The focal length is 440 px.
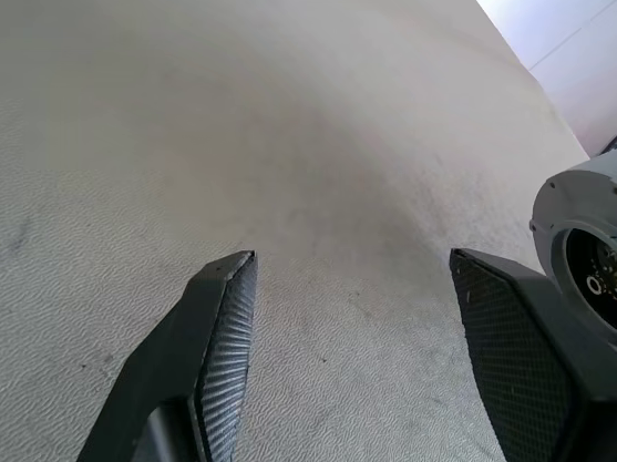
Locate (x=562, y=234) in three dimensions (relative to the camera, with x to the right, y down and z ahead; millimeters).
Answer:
(103, 1, 176)

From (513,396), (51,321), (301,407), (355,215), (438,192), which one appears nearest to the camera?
(513,396)

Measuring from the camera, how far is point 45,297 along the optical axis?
103mm

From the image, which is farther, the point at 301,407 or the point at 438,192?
the point at 438,192

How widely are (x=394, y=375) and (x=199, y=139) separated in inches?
4.41

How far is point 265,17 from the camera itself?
22.6 cm

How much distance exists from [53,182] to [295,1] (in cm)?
19.9

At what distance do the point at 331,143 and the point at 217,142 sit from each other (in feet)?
0.221

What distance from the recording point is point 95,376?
0.101 metres

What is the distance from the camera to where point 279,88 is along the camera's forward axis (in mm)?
204

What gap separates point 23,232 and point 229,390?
7.1 cm

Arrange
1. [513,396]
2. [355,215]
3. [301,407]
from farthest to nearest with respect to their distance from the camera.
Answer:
[355,215] → [301,407] → [513,396]

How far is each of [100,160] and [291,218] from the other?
0.234 ft

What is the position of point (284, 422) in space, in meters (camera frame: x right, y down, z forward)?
(-0.007, 0.055, 0.126)

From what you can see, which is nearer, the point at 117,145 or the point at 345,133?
the point at 117,145

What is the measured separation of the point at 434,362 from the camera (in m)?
0.176

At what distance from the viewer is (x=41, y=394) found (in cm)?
9.4

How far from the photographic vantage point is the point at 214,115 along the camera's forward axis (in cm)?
16.7

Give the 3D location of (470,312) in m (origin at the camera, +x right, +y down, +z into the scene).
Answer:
(0.036, 0.018, 0.097)

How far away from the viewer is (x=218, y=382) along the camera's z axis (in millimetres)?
69

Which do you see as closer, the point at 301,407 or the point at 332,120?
the point at 301,407

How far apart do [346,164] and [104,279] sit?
0.420 ft

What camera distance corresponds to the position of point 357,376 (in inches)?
6.01
